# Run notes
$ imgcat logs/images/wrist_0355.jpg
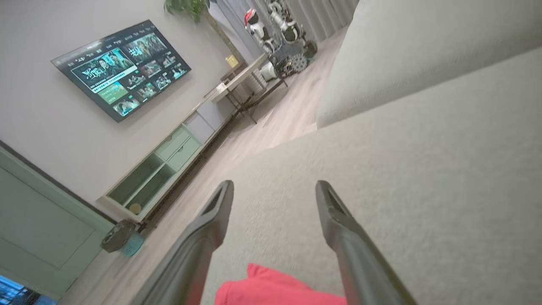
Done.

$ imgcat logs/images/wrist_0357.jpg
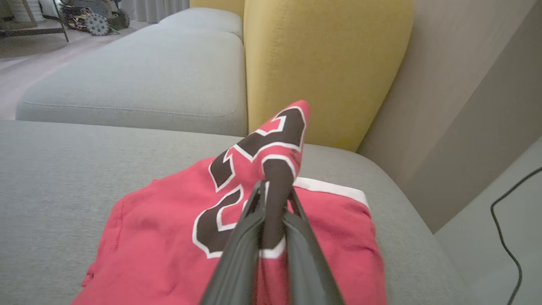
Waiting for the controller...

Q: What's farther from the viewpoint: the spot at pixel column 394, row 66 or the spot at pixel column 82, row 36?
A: The spot at pixel column 82, row 36.
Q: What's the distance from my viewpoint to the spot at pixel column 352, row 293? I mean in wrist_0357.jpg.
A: About 0.172 meters.
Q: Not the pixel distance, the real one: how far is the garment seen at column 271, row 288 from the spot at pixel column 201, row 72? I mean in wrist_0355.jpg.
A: About 3.153 meters.
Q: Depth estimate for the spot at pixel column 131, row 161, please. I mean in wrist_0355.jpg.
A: About 2.145 meters.
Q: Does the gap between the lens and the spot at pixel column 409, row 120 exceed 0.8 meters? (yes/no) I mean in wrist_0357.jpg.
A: No.
